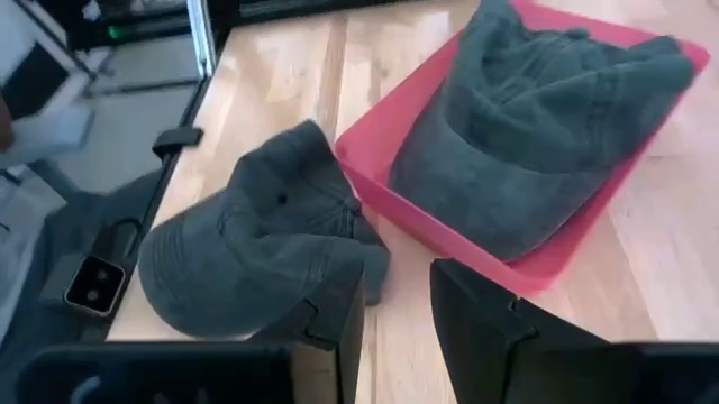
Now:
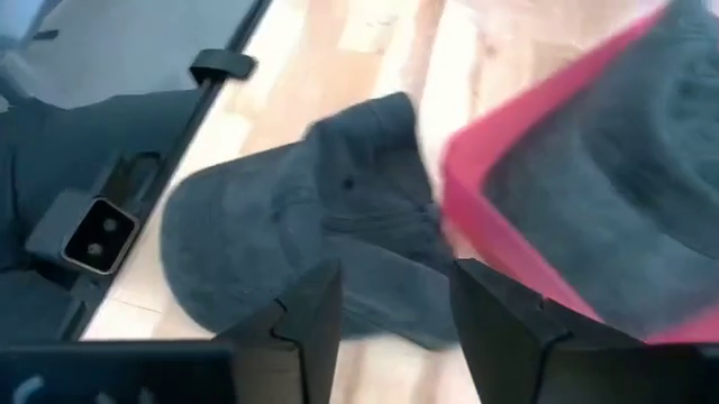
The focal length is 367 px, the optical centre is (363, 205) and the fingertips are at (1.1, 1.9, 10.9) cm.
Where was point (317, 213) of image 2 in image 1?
[250, 220]
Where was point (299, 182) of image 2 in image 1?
[232, 201]
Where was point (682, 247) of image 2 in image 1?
[524, 170]
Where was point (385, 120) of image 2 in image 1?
[297, 142]
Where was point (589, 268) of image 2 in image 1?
[463, 205]
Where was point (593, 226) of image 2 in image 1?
[459, 172]
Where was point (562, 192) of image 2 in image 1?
[435, 157]
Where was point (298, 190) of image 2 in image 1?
[232, 206]
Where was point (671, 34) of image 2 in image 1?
[474, 26]
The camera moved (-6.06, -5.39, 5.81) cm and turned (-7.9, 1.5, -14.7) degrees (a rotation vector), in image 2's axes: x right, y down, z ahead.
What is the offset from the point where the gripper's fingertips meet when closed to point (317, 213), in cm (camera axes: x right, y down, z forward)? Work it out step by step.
Same point in image 1: (250, 220)
Lens distortion: small
Without the rotation = (250, 220) rotated by (7.9, -1.5, 14.7) degrees = (245, 139)
Parallax in y = 139 − 213 = -74 px
Pixels from centre = 139 − 205 = -66 px
Depth = (focal length × move down − pixels from centre × move ahead) ÷ parallax = (367 × (-5.39) − (-66) × 5.81) ÷ (-74) = (-1978.13 − (-383.46)) ÷ (-74) = -1594.67 ÷ (-74) = 21.5 cm
Right of the camera = (x − centre x) × depth ÷ focal length = (317 − 363) × 21.5 ÷ 367 = -2.7 cm
Down from the camera = (y − centre y) × depth ÷ focal length = (213 − 205) × 21.5 ÷ 367 = 0.5 cm
From the fingertips = (right, down, depth) − fingertips = (-2.7, 0.5, 21.5) − (1.1, 1.9, 10.9) = (-3.8, -1.4, 10.6) cm
Is that point where the fingertips would close? no
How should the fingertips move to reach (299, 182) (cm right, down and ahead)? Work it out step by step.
Same point in image 1: (232, 201)
Lens distortion: small
Without the rotation = (232, 201) rotated by (7.9, -1.5, 14.7) degrees = (231, 115)
Parallax in x = 231 − 299 = -68 px
Pixels from centre = 231 − 363 = -132 px
Depth = (focal length × move right − pixels from centre × move ahead) ÷ parallax = (367 × (-6.06) − (-132) × 5.81) ÷ (-68) = (-2224.02 − (-766.92)) ÷ (-68) = -1457.1 ÷ (-68) = 21.4 cm
Right of the camera = (x − centre x) × depth ÷ focal length = (299 − 363) × 21.4 ÷ 367 = -3.7 cm
Down from the camera = (y − centre y) × depth ÷ focal length = (182 − 205) × 21.4 ÷ 367 = -1.3 cm
From the fingertips = (right, down, depth) − fingertips = (-3.7, -1.3, 21.4) − (1.1, 1.9, 10.9) = (-4.8, -3.2, 10.5) cm
Is that point where the fingertips would close? no
